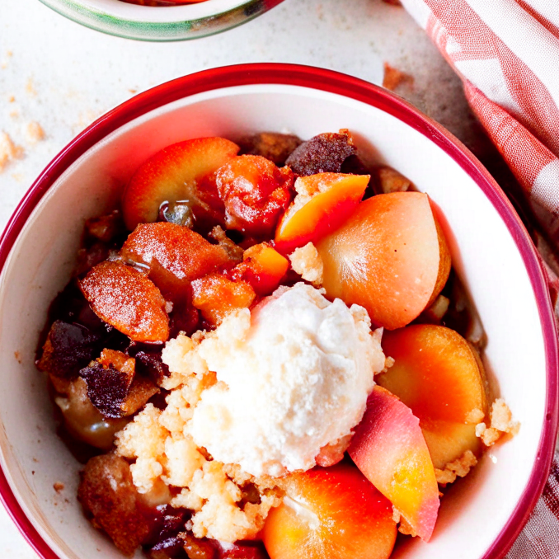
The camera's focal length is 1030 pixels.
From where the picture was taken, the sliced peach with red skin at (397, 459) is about 25.9 cm away.
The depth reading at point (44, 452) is 27.4 cm.
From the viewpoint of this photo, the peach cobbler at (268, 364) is 25.7 cm away.
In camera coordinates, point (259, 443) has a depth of 25.7 cm.
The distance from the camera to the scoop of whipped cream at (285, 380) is 25.5 cm.
